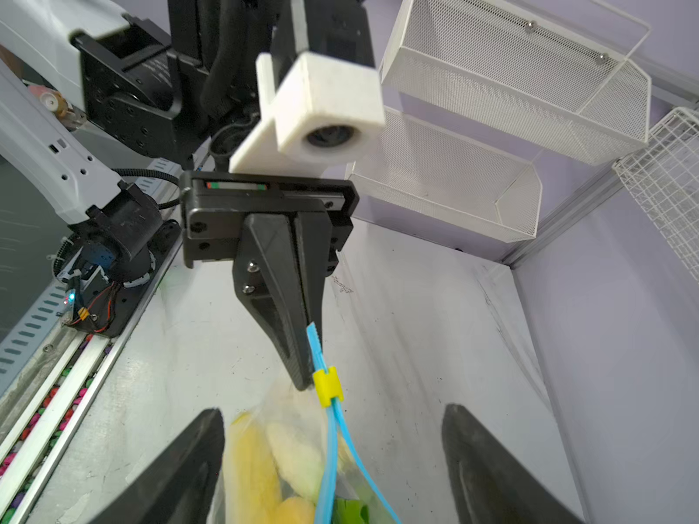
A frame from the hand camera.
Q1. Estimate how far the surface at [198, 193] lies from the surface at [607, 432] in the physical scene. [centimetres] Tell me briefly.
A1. Straight line: 66.9 centimetres.

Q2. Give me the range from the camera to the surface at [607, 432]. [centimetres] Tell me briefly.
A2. 50.4 centimetres from the camera.

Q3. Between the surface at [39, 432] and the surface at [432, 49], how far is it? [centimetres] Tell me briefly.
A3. They're about 66.8 centimetres apart.

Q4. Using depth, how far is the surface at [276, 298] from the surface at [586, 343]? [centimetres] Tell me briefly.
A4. They're about 64.5 centimetres apart.

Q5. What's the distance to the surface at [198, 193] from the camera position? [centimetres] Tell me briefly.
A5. The camera is 13.4 centimetres from the surface at [198, 193].

